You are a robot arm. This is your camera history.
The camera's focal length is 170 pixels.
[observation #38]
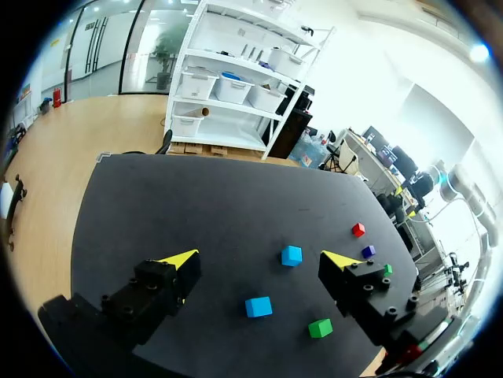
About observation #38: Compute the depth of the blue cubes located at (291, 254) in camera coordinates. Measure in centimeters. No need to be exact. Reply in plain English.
Close to 29 cm.
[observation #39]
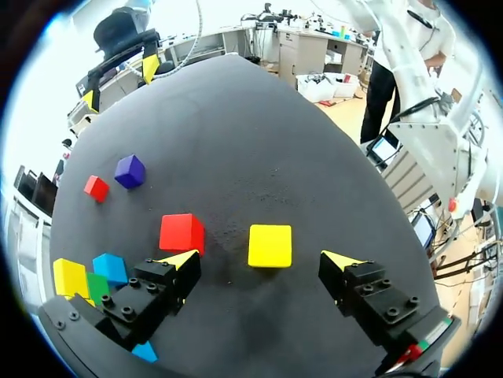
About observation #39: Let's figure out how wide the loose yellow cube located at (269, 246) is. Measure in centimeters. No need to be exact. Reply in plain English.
I'd say 3 cm.
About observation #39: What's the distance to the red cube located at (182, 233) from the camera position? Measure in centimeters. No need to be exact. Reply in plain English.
The depth is 12 cm.
